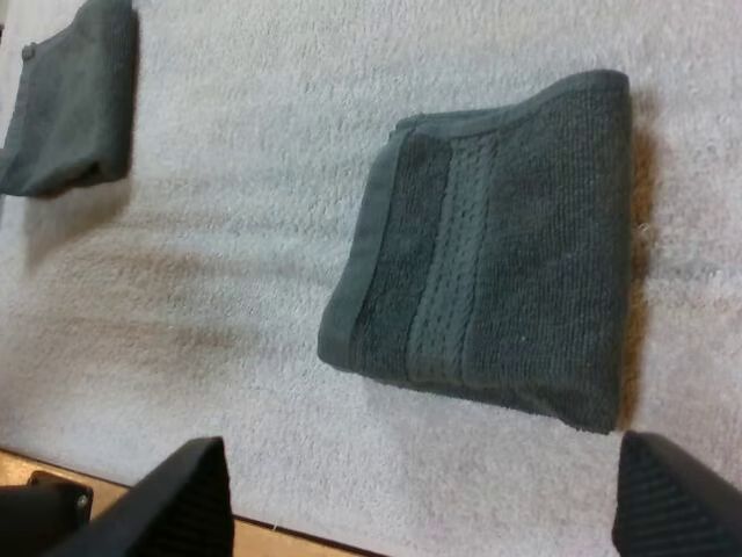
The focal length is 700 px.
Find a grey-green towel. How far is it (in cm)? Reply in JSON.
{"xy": [482, 289], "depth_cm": 31.8}
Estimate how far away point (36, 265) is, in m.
0.60
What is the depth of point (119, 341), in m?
0.52
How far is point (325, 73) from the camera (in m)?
0.45
